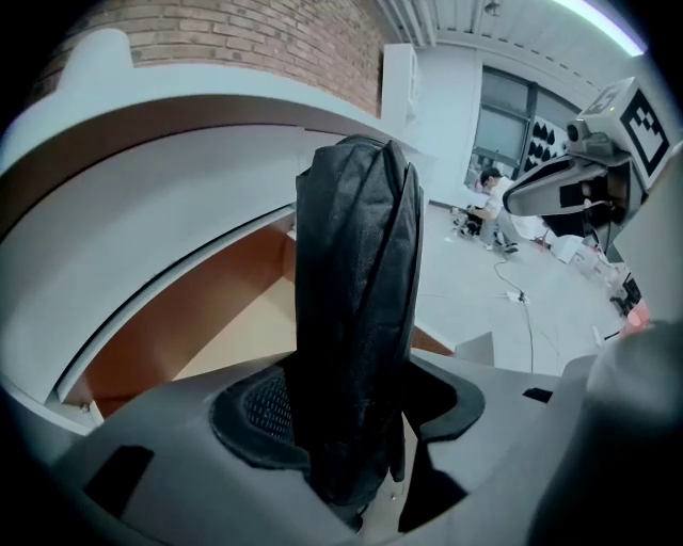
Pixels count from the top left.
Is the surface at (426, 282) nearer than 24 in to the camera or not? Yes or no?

No.

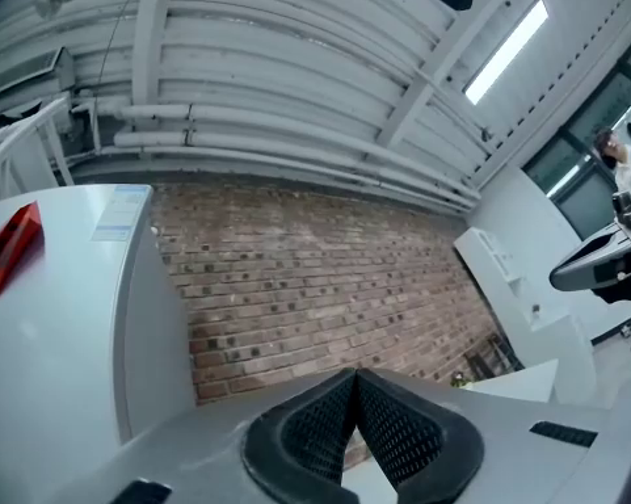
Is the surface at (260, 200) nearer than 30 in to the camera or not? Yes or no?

No.

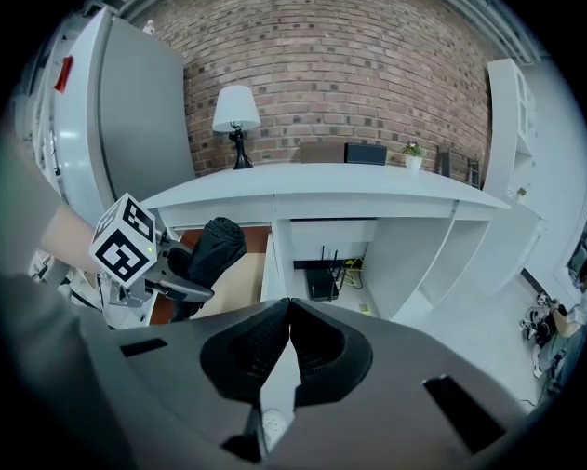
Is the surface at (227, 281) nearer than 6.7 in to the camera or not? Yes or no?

No.

